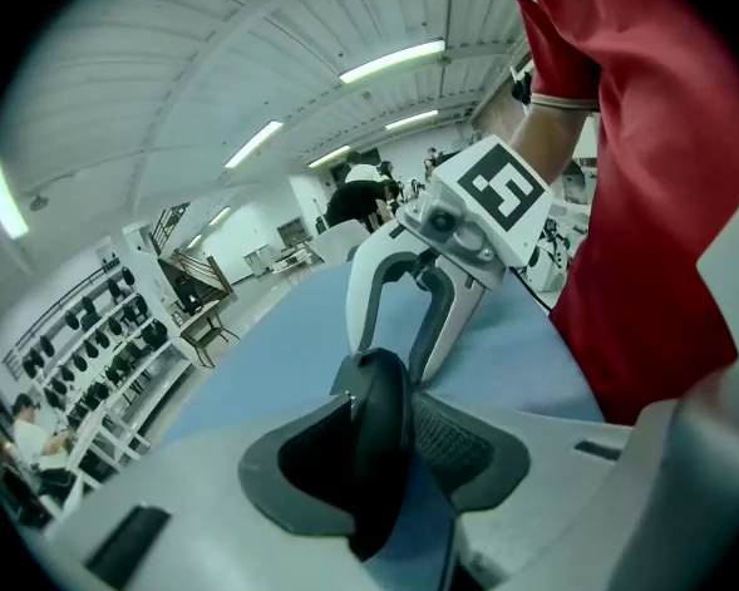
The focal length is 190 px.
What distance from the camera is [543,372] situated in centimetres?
12.5

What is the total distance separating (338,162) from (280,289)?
3.874 meters

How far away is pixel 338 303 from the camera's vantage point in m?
0.412

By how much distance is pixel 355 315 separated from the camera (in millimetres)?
144

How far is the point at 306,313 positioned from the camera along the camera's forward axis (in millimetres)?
430

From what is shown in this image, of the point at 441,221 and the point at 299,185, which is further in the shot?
the point at 299,185

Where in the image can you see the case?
(379,410)

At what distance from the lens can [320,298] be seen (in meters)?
0.474

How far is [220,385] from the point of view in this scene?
12.04 inches

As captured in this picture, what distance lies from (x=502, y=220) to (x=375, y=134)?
18.474 ft

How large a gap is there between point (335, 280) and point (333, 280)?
0.012 meters

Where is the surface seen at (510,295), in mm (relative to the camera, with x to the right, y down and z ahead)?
(195, -1, 225)

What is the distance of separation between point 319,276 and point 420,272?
1.786ft

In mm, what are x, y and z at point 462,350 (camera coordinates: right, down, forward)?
(99, 59, 185)

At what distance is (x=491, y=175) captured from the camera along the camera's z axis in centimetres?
11.3

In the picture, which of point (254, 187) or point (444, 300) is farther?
point (254, 187)

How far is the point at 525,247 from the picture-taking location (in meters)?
0.112

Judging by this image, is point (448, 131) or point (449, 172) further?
point (448, 131)
